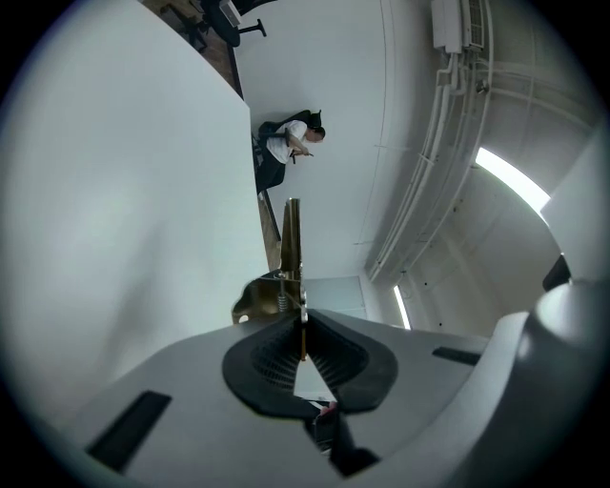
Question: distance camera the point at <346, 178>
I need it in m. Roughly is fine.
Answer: 2.3 m

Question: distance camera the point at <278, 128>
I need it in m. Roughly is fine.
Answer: 1.5 m

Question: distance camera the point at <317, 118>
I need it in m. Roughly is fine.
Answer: 1.5 m

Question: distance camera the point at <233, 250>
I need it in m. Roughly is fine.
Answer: 0.3 m

